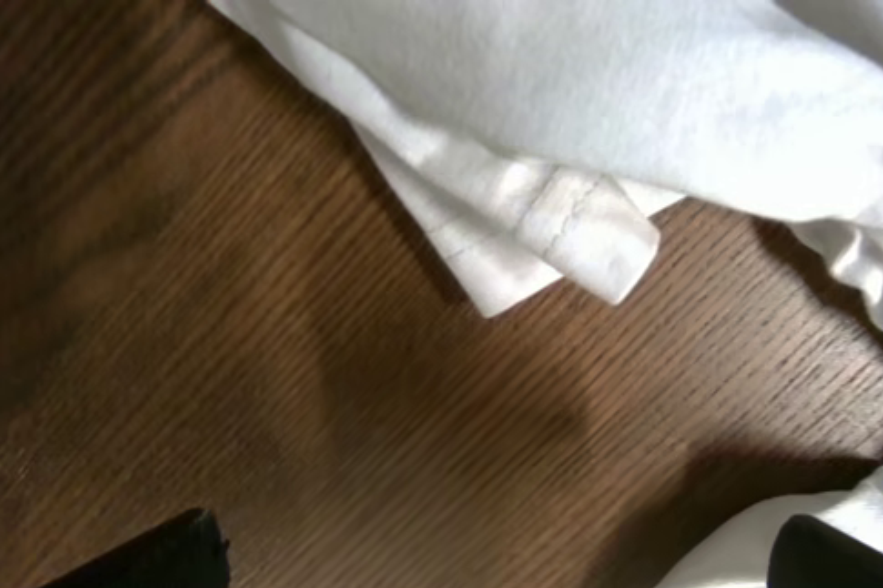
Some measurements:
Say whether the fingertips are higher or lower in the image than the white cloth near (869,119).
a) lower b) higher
a)
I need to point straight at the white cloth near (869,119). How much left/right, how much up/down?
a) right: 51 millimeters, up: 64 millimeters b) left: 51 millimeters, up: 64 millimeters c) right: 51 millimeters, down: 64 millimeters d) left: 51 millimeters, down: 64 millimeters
a)
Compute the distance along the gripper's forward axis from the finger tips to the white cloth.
13 millimeters.
